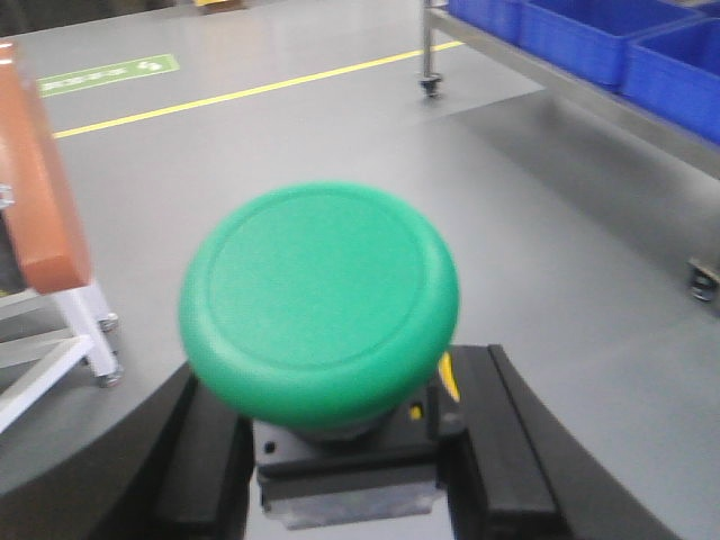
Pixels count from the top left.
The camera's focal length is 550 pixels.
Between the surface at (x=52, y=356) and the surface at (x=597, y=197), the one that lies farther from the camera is the surface at (x=597, y=197).
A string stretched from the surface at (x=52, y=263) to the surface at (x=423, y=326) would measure 1023 mm.
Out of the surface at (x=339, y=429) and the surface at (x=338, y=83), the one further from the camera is the surface at (x=338, y=83).
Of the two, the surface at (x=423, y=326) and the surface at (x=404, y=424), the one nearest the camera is the surface at (x=423, y=326).
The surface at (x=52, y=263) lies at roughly 963 mm from the camera.
